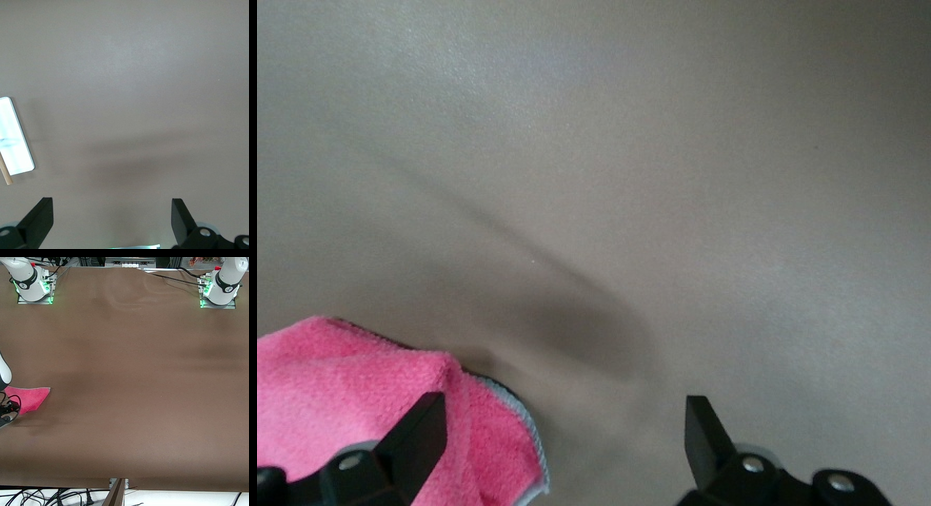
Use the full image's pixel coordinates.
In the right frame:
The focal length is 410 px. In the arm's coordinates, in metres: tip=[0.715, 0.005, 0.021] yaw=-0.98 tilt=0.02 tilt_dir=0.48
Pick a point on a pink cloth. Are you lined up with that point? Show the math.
Pink cloth: at (384, 412)
Going straight down, the gripper lands at: (572, 381)
Gap right in the image ≈ -0.067 m
Gap up in the image ≈ 0.005 m (measured parallel to the ground, though from here the point appears below the landing spot)
Image right, in the arm's axes = (cos(yaw), sin(yaw)) = (cos(-0.98), sin(-0.98)) = (0.557, -0.830)
Image up, in the arm's axes = (-sin(yaw), cos(yaw)) = (0.830, 0.557)
Move = gap right · image right + gap up · image up = -0.067 · (0.557, -0.830) + 0.005 · (0.830, 0.557) = (-0.033, 0.058) m
Goal = tip + move = (0.715, 0.005) + (-0.033, 0.058) = (0.682, 0.063) m
Length of the move = √((-0.033)² + 0.058²) = 0.067 m
Lined up (within 0.02 m)? 0.067 ≥ 0.02, so no
